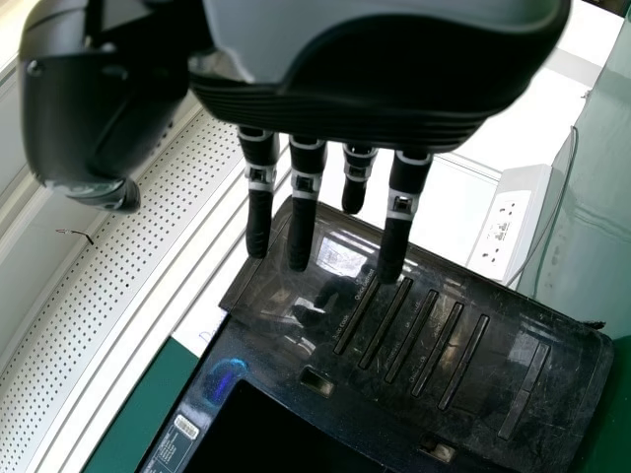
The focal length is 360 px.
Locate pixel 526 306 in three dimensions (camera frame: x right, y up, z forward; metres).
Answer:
(0.117, -0.056, 0.191)

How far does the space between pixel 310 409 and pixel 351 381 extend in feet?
0.17

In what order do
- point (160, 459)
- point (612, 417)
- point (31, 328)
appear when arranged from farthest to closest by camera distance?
1. point (31, 328)
2. point (160, 459)
3. point (612, 417)

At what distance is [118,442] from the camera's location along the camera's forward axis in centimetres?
52.3

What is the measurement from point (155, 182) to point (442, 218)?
0.64 meters

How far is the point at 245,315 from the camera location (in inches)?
8.91

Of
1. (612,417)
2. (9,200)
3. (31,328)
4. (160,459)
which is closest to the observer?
(612,417)

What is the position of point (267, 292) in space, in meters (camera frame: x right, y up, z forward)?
(-0.040, -0.052, 0.230)

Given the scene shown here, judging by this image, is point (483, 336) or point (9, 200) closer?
point (483, 336)

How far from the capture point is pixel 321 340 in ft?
0.69

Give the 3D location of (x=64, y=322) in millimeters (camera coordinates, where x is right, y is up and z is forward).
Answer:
(-579, -240, 631)

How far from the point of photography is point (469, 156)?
0.72 meters

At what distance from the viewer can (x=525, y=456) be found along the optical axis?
0.16 metres

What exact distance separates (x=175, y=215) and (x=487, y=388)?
0.69 meters

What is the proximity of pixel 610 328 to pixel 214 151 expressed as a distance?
0.78 meters

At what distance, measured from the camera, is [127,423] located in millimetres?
540

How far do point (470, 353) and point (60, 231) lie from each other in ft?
2.61

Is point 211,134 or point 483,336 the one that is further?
point 211,134

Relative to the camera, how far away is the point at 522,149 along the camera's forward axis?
2.239 ft

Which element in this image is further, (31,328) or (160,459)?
(31,328)

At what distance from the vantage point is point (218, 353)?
0.24 metres

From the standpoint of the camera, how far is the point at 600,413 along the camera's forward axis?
0.16 metres

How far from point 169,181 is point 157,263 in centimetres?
19.5
